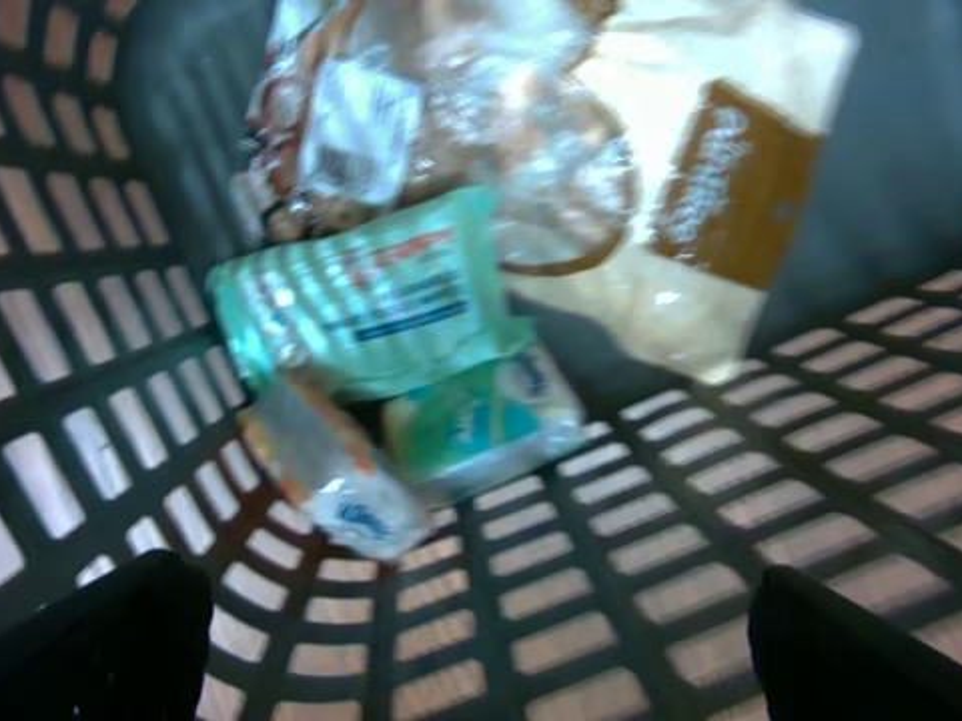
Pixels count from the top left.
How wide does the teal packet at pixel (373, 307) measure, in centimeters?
Looks like 7 cm.
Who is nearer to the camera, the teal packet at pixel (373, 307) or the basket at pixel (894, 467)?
the basket
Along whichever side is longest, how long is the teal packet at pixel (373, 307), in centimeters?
Somewhere around 12 cm.
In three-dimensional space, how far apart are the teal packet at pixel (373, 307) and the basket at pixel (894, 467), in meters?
Around 0.19 m.
